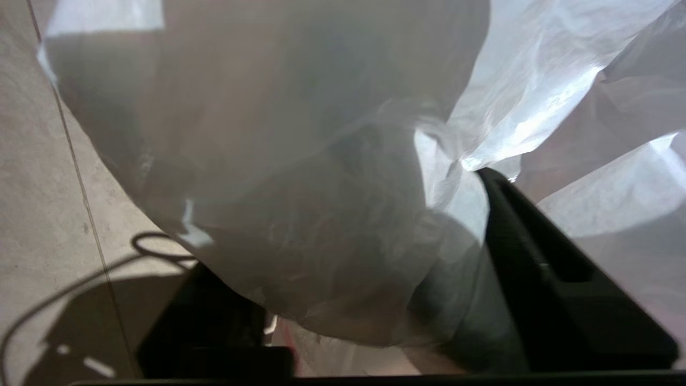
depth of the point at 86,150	34.8 centimeters
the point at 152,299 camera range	38.1 centimeters
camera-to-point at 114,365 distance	38.8 centimeters
